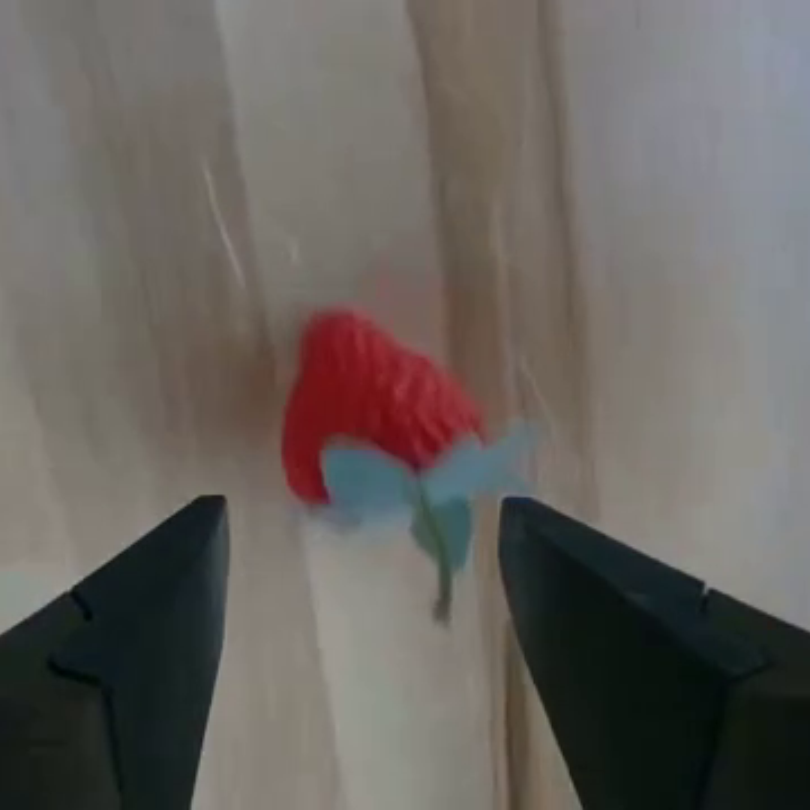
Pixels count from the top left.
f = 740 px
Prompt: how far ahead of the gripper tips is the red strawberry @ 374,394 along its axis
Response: 20 mm

